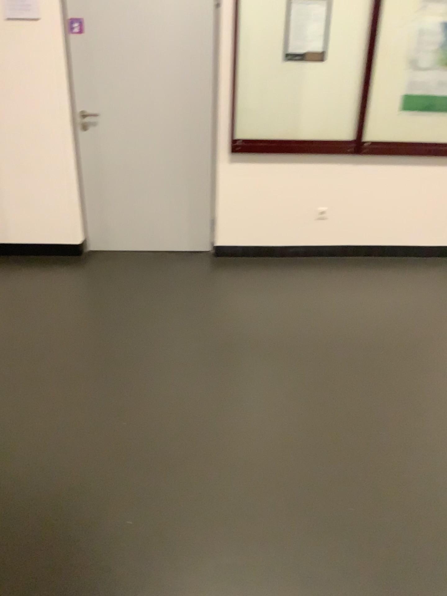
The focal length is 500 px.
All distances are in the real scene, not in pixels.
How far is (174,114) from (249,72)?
1.95 ft

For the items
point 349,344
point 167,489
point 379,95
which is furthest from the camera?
point 379,95

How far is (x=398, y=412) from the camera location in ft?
7.26

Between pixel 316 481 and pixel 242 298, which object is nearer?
pixel 316 481

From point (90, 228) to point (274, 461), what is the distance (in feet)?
8.40

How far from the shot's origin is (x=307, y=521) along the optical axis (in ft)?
5.48

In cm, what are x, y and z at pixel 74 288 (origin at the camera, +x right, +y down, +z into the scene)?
(-99, -2, 331)

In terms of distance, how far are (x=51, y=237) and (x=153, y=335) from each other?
148 centimetres

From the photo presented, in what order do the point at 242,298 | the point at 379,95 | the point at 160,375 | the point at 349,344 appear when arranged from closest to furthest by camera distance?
the point at 160,375 → the point at 349,344 → the point at 242,298 → the point at 379,95

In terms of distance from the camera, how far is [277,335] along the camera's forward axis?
2814 millimetres

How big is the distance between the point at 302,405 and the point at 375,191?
2149 millimetres

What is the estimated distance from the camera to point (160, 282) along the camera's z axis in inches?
136

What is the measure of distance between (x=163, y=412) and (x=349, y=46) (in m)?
2.69

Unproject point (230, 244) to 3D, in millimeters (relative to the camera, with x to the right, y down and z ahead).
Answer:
(61, -364, 3846)

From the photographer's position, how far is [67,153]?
3.53m

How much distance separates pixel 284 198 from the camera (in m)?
3.75

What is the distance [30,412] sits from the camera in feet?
7.00

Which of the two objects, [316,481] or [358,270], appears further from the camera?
[358,270]

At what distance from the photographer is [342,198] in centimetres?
379

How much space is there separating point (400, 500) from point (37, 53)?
3.28m

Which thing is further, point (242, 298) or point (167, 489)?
point (242, 298)

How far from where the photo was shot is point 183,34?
333 cm

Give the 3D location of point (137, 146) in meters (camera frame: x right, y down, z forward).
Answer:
(-0.62, -1.06, 3.62)
